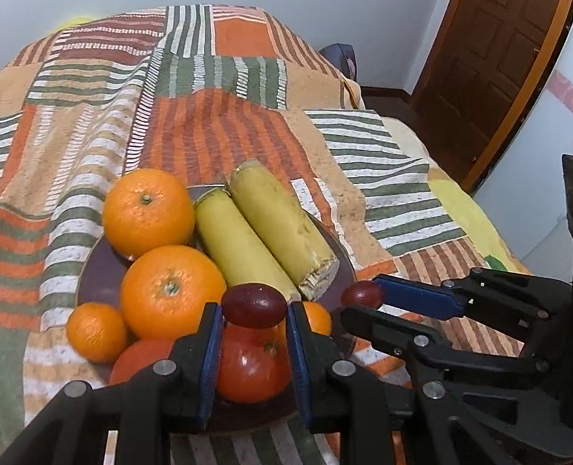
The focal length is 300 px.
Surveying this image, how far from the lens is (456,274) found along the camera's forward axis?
0.260 meters

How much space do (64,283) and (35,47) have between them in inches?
17.98

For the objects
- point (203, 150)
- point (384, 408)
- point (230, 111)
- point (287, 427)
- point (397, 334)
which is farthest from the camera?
point (230, 111)

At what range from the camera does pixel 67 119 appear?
0.912 feet

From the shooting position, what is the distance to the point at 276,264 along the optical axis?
190mm

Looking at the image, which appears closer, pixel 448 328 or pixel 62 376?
pixel 62 376

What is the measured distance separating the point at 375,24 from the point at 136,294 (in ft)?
6.383

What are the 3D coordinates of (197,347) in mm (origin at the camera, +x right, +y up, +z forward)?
(-28, -37, 87)

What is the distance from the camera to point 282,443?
144 millimetres

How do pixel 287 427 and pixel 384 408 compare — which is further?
pixel 287 427

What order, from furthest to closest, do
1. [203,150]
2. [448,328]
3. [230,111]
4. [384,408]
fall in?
[230,111], [203,150], [448,328], [384,408]

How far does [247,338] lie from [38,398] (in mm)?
148

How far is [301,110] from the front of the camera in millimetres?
376

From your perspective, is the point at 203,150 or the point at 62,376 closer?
the point at 62,376

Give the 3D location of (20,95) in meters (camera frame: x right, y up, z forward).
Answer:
(-0.361, 0.195, 0.257)

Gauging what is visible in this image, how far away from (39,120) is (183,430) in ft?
1.324

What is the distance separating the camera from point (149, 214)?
0.569ft

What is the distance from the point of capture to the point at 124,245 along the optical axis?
0.172 metres

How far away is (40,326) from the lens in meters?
0.152

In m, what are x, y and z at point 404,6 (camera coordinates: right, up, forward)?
(0.789, 1.421, 1.389)

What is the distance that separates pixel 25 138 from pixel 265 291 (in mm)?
361

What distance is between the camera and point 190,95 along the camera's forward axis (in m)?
0.338

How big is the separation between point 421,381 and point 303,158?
0.827 ft
